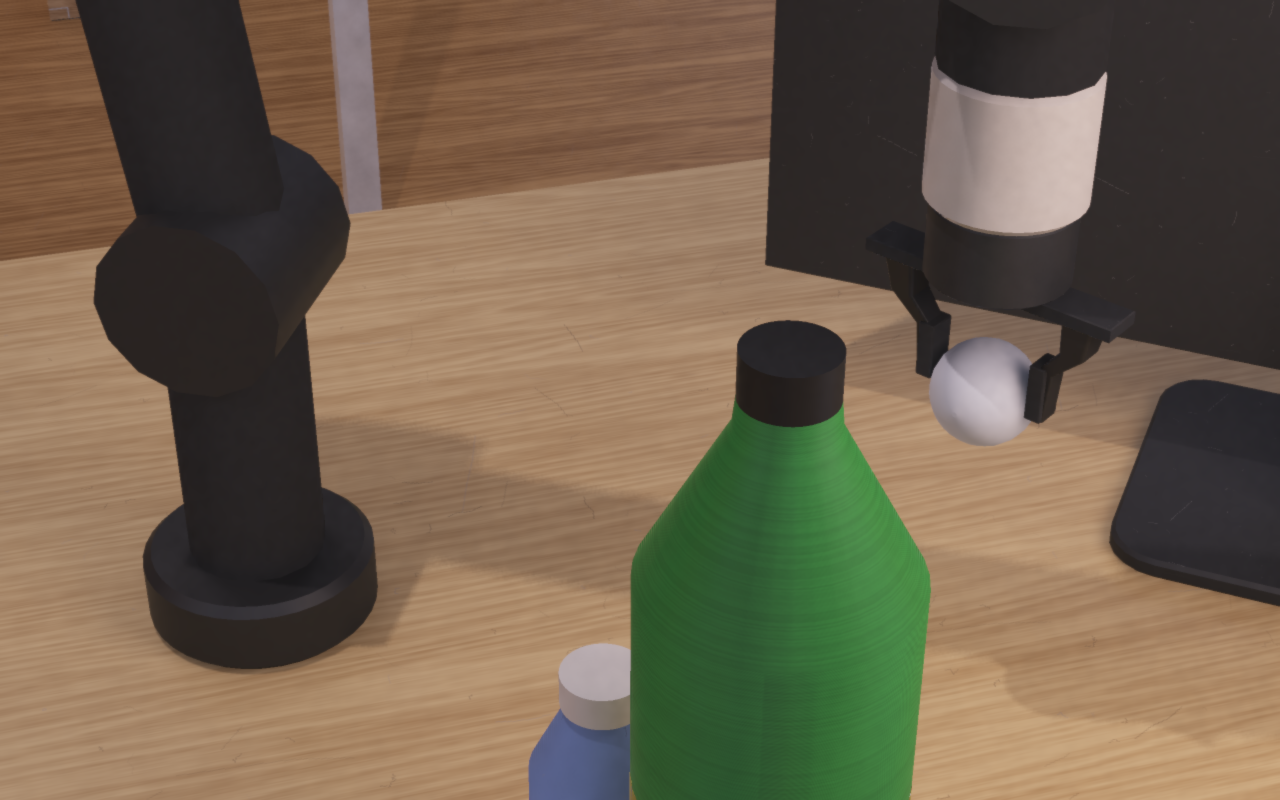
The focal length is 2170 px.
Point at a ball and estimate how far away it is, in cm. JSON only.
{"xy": [981, 391], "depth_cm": 82.8}
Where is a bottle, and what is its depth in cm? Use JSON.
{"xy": [778, 603], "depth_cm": 59.9}
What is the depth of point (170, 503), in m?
1.06
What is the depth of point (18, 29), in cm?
343.9
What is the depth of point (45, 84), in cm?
326.9
